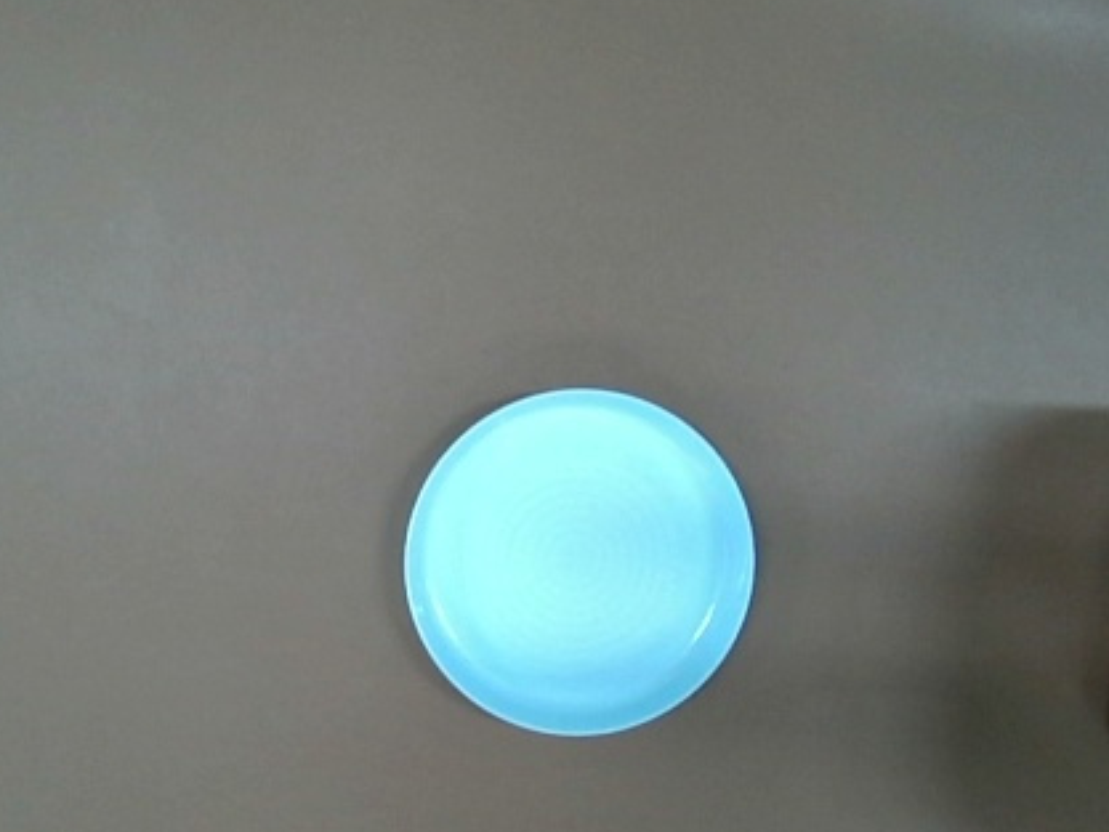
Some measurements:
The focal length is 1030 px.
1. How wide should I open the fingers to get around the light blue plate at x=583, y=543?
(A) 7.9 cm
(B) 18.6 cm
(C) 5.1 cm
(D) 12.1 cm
(B)
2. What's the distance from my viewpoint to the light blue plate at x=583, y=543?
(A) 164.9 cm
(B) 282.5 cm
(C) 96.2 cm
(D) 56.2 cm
(D)
